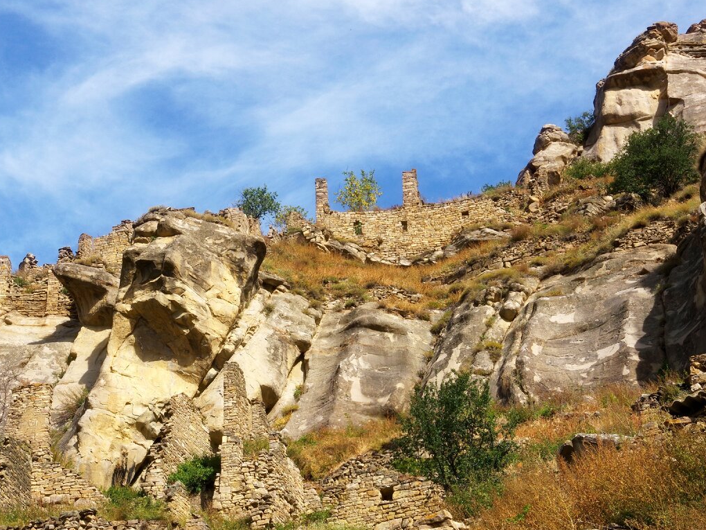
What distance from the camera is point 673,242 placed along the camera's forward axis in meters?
28.8

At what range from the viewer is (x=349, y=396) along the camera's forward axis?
2660 centimetres

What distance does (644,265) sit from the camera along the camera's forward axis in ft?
90.6

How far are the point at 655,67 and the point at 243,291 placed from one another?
2357 centimetres

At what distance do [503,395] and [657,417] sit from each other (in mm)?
8768

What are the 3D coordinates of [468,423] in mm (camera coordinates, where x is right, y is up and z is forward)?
(2187, -3009, 20566)

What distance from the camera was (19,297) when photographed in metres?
34.6

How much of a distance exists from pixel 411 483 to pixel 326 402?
21.7 feet

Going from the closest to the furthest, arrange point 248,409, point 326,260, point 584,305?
point 248,409
point 584,305
point 326,260

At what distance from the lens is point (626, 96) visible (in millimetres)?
45017

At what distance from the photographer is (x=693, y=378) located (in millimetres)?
15880

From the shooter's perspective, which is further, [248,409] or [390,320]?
[390,320]

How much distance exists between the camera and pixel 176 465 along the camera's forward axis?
867 inches

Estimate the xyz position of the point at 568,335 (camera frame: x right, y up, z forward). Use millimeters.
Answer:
(5141, -1684, 25875)

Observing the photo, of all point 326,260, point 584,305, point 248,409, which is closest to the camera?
point 248,409

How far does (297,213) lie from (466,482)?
81.4 feet

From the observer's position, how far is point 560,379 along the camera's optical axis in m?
24.1

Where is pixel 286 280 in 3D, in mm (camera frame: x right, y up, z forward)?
(-1995, -460, 32632)

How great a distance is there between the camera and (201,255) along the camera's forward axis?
29170mm

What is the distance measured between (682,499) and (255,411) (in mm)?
11663

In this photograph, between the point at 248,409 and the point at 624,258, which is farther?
the point at 624,258

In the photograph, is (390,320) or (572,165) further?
(572,165)

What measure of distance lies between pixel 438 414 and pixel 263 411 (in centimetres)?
429
